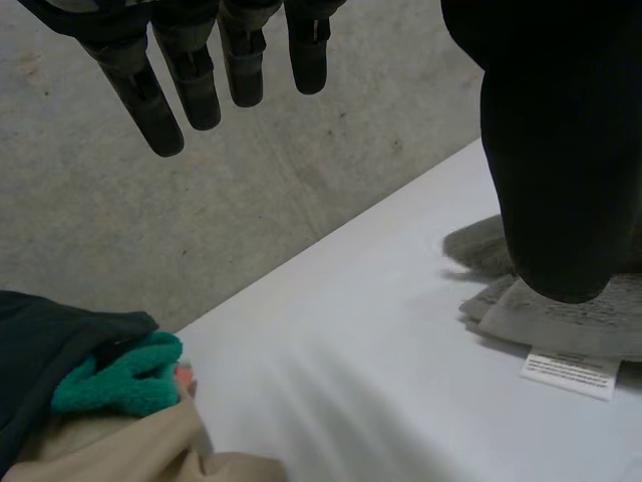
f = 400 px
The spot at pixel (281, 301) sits 20.1 inches from the camera.
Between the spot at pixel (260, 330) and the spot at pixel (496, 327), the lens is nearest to the spot at pixel (496, 327).
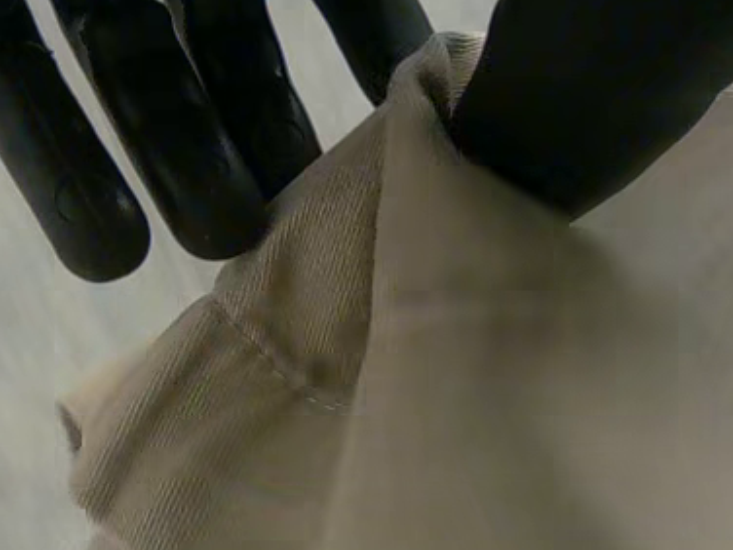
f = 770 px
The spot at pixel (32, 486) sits 23.4 inches from the camera.
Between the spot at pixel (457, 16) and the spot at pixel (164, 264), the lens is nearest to the spot at pixel (164, 264).
